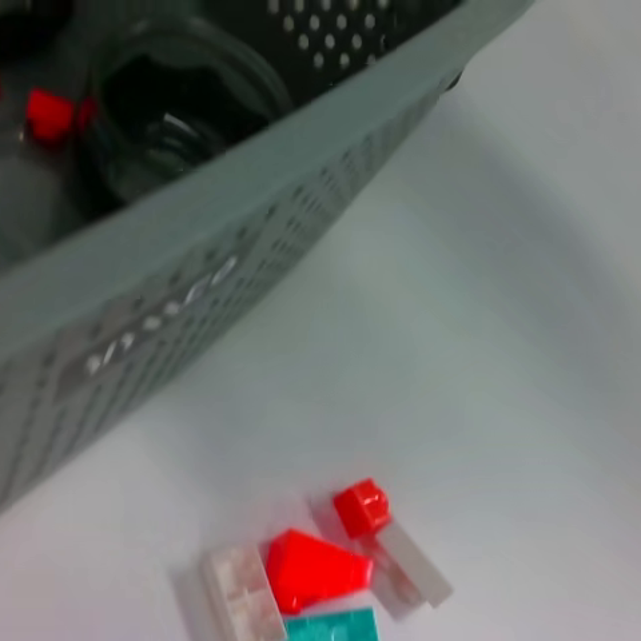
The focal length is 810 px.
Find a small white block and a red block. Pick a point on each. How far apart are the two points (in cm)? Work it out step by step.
Small white block: pixel (393, 537), depth: about 27.7 cm
Red block: pixel (309, 570), depth: about 26.1 cm
Offset in the image plane: about 2.9 cm
Depth offset = 27.7 - 26.1 = 1.6 cm
Straight-line distance = sqrt(offset in the image plane^2 + depth offset^2) = sqrt(2.9^2 + 1.6^2) = 3.3 cm
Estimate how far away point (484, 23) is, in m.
0.181
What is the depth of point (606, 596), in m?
0.318
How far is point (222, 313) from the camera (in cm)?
24.1
